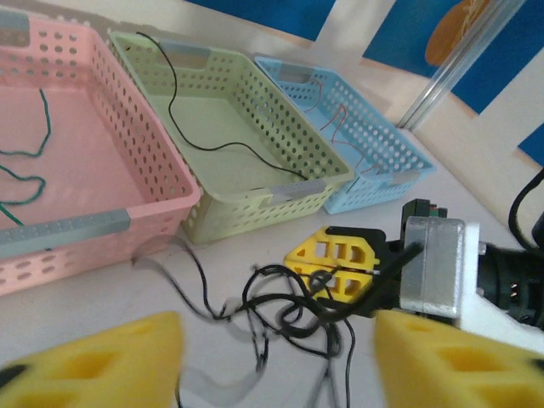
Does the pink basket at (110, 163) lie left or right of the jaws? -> left
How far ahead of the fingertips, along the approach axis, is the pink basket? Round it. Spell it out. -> twenty-eight centimetres
